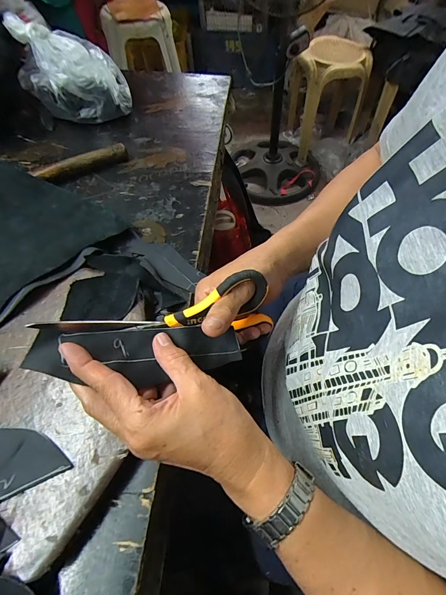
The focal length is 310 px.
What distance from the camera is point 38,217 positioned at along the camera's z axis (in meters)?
0.413

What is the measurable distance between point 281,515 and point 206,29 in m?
2.232

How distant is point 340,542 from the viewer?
19.7cm

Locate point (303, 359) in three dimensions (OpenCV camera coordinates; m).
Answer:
(0.070, 0.055, 0.263)

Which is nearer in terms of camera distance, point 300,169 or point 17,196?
point 17,196

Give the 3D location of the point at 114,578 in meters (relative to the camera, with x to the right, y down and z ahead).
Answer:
(-0.078, 0.205, 0.228)

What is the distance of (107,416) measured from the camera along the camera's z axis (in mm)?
221

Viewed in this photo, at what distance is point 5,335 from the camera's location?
12.86 inches

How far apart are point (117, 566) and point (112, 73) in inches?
25.72

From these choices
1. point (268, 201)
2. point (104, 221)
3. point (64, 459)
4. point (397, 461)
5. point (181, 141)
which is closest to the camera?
point (397, 461)

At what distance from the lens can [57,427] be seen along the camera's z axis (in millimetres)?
273

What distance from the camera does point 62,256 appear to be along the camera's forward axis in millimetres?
364

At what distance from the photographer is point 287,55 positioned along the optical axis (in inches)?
42.47

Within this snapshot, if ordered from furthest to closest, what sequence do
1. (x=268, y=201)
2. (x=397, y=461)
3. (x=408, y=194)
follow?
1. (x=268, y=201)
2. (x=408, y=194)
3. (x=397, y=461)

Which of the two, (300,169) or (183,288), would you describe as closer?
(183,288)

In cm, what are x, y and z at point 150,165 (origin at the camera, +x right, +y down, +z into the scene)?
(-11.0, -20.4, 49.4)

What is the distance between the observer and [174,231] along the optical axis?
0.418 meters

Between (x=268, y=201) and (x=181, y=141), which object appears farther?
(x=268, y=201)

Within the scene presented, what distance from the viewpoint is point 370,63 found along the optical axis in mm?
1278

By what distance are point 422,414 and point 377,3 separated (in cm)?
200.0

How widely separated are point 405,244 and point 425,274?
2.2 cm

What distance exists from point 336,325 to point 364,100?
1601 mm

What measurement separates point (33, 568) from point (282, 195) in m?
1.516
